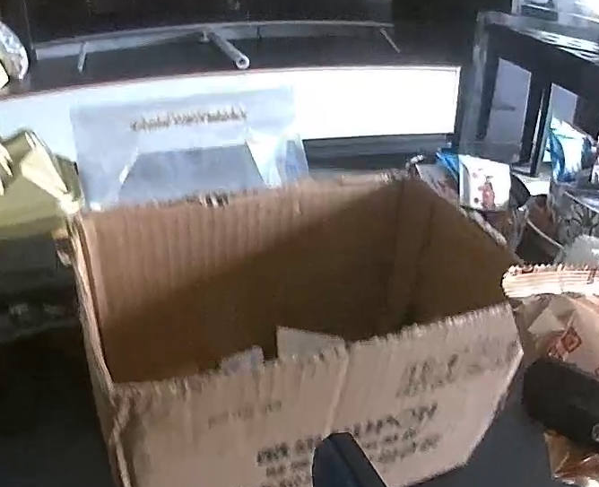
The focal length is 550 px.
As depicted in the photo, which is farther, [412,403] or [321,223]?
[321,223]

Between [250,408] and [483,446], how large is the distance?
0.764ft

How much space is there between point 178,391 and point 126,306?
0.514 feet

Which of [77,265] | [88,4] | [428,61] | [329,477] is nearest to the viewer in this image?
[329,477]

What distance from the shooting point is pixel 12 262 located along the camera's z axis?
377 mm

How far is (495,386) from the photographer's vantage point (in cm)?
29.9

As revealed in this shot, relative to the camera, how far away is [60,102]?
1.219m

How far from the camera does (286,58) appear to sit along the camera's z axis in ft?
4.764

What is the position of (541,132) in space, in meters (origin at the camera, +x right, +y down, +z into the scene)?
(0.914, -0.413, 1.880)

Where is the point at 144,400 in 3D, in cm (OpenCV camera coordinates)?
(-5.8, 6.0, 19.9)

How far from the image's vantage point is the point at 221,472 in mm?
244

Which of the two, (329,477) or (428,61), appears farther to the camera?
(428,61)

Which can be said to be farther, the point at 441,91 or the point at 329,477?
the point at 441,91

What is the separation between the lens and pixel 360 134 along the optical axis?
154.8 centimetres

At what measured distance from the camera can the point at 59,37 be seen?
1401mm

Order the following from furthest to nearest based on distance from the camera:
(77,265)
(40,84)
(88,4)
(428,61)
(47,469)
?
(428,61), (88,4), (40,84), (47,469), (77,265)

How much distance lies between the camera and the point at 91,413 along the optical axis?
0.362 meters

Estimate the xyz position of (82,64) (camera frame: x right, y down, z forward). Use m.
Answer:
(-0.572, -0.512, 1.390)

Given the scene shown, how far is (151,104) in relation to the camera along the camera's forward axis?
44.3 centimetres

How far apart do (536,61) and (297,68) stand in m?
1.002

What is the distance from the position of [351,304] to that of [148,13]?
4.404ft

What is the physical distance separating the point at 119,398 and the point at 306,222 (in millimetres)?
201

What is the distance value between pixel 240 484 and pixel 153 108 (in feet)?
1.035
